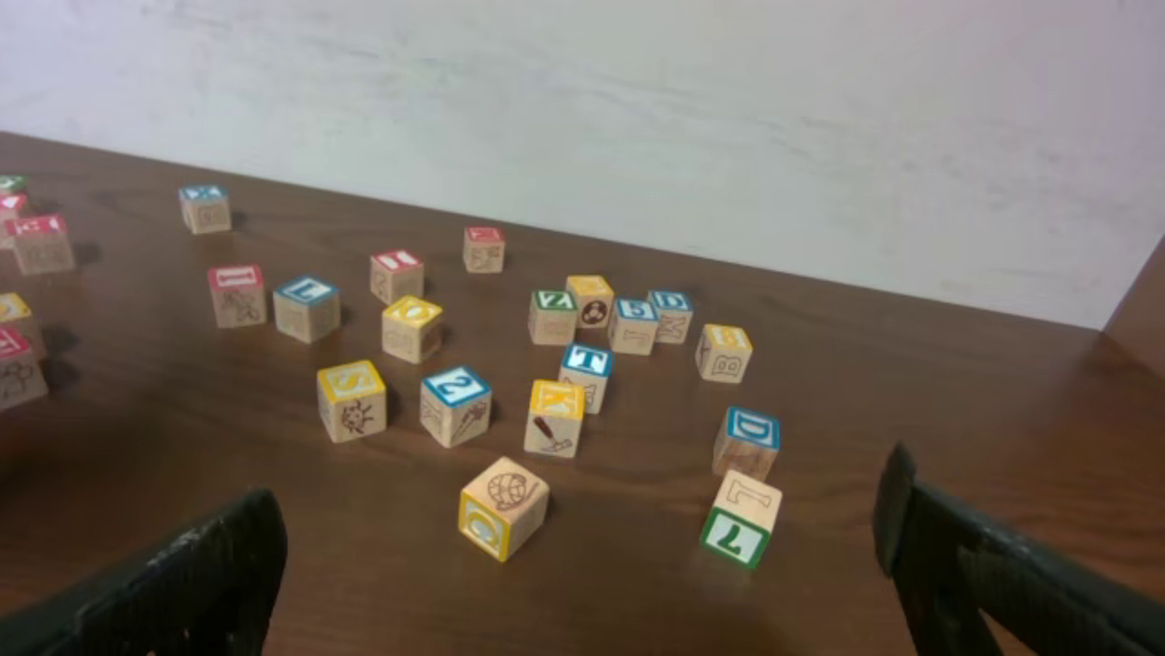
Width-wise, the pale block @ 455,390 comes in at 1.5 in.
